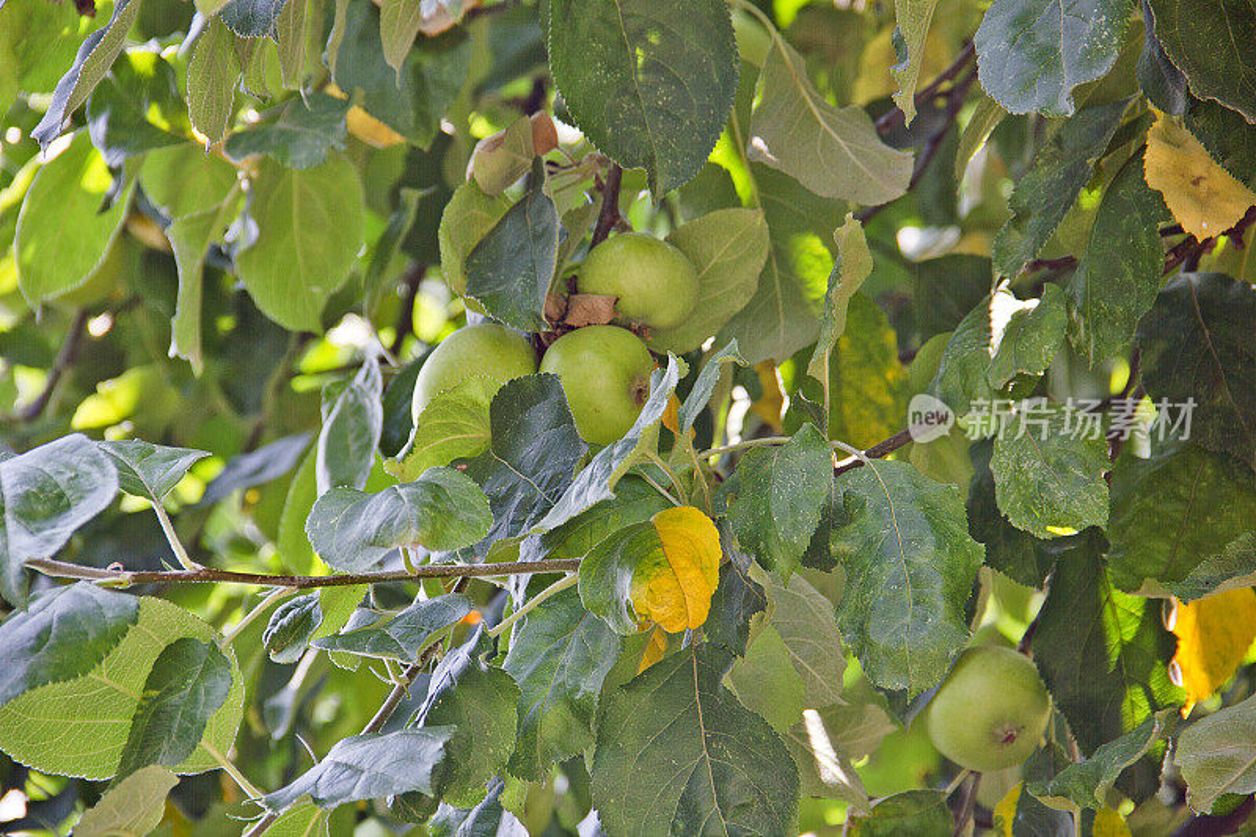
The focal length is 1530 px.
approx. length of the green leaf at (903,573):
8 centimetres
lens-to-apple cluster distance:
61 centimetres
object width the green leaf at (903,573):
5 centimetres
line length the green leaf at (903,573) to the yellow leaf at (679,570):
8 centimetres
